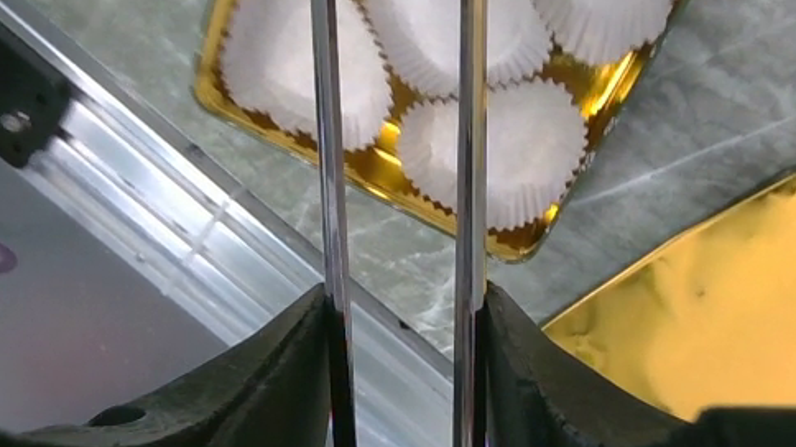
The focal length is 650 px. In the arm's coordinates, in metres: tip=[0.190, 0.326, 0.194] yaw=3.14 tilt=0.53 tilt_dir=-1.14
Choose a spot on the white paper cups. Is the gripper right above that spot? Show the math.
White paper cups: at (443, 0)
Going straight down, the gripper lands at: (504, 128)
Error right in the picture ≈ -0.030 m
Error up in the picture ≈ 0.053 m
Picture right, in the arm's axes = (cos(yaw), sin(yaw)) = (cos(3.14), sin(3.14)) = (-1.000, 0.002)
Picture up, in the arm's axes = (-sin(yaw), cos(yaw)) = (-0.002, -1.000)
Move = error right · picture right + error up · picture up = -0.030 · (-1.000, 0.002) + 0.053 · (-0.002, -1.000) = (0.030, -0.053) m
Target = tip + move = (0.190, 0.326) + (0.030, -0.053) = (0.220, 0.273) m
Distance to move = √(0.030² + (-0.053)²) = 0.061 m
Lined up (within 0.02 m)? 0.061 ≥ 0.02, so no
